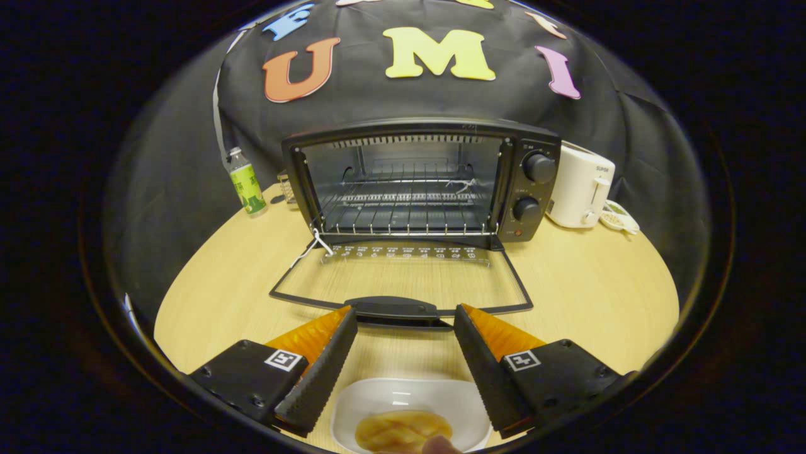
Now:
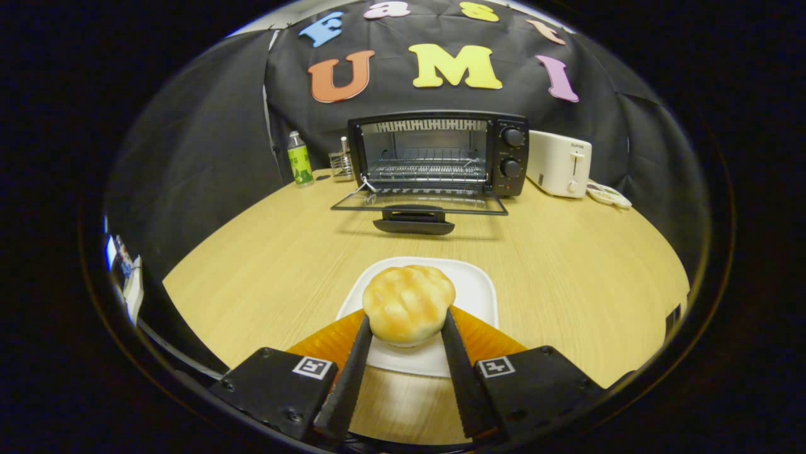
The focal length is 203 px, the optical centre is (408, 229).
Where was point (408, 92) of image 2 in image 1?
[380, 84]
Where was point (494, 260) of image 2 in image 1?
hidden
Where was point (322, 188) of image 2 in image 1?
[277, 216]
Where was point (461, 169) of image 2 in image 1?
[452, 196]
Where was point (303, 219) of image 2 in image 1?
[254, 281]
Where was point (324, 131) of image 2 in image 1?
[279, 137]
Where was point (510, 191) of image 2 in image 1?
[521, 237]
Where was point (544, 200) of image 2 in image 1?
[553, 236]
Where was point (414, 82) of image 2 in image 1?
[387, 71]
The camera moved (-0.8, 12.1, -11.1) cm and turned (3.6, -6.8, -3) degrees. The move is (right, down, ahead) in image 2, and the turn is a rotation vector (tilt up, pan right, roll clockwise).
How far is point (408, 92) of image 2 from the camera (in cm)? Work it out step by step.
In image 1: (380, 84)
Lens distortion: too large to triangulate
Depth by eye ≈ 59.9 cm
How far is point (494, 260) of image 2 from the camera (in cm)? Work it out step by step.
In image 1: hidden, so can't triangulate
Depth by eye ≈ 23.2 cm
